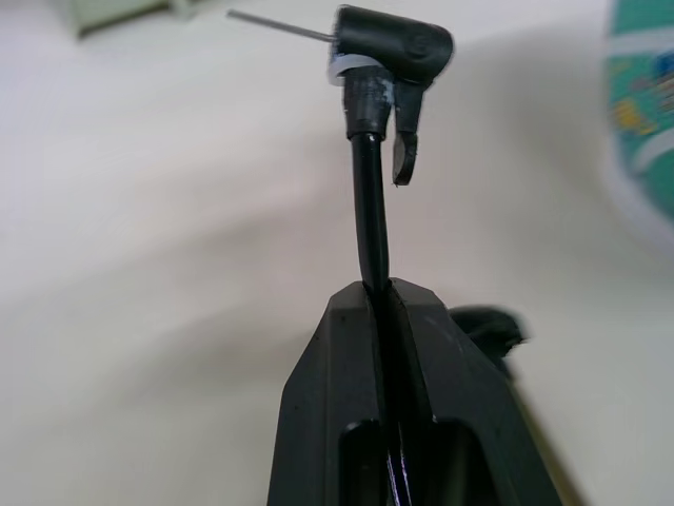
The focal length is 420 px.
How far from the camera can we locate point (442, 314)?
7.5 cm

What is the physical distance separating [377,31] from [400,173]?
0.100 feet

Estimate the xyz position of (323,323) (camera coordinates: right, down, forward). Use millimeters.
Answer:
(-2, 13, 79)

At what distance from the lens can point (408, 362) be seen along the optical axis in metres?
0.066

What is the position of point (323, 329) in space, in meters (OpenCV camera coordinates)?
(-0.002, 0.014, 0.078)

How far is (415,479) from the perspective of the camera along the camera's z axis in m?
0.064

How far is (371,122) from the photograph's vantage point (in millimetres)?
91

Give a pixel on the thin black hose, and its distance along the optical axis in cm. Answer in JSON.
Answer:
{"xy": [369, 226], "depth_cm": 9.1}

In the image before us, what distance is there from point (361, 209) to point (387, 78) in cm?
2.9

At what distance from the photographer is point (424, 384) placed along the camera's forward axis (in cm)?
6.1

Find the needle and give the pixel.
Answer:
[279,25]

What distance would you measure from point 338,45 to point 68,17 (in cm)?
32.2

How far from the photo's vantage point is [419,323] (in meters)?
0.072

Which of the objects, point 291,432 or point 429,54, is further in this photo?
point 429,54

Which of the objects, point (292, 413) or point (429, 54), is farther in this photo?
point (429, 54)

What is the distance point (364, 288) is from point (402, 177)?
0.089ft

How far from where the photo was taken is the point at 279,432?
6.0cm

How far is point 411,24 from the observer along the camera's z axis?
0.090 metres
